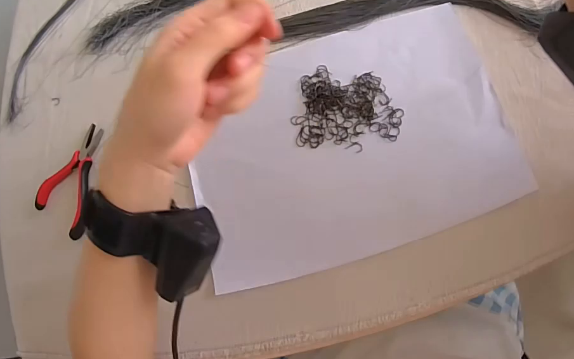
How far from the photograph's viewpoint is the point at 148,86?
19.7 centimetres

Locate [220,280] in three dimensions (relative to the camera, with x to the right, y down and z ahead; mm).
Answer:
(-59, 89, 328)

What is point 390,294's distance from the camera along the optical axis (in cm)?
30.5

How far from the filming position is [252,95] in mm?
235

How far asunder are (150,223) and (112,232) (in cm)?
2.9

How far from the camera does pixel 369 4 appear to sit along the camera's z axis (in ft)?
1.181

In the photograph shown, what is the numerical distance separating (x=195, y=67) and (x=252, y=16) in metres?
0.043

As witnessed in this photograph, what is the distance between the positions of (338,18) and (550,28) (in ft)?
0.720

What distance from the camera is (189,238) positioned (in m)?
0.220

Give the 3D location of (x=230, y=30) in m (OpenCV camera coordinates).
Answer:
(-0.032, -0.078, 0.195)

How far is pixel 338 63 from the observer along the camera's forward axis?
1.156 ft

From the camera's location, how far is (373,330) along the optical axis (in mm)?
299

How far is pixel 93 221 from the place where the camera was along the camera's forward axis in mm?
225

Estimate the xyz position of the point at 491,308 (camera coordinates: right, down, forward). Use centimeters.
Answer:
(27.0, 18.8, 45.8)

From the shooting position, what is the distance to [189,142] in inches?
9.31
